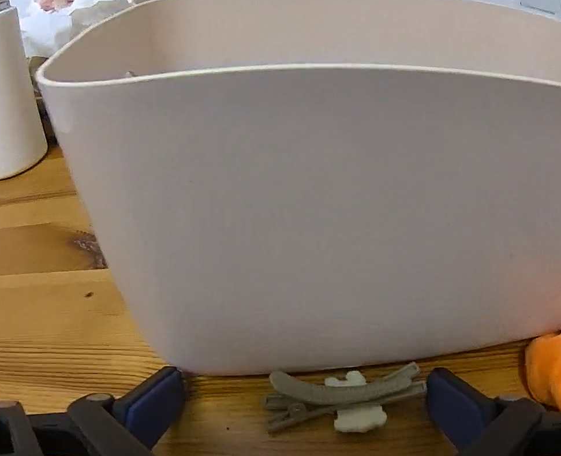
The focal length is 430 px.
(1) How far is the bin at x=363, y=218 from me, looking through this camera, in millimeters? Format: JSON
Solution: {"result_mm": 102}
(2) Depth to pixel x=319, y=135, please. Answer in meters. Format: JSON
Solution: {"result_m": 0.086}
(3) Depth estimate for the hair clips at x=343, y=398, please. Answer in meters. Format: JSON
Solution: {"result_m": 0.138}
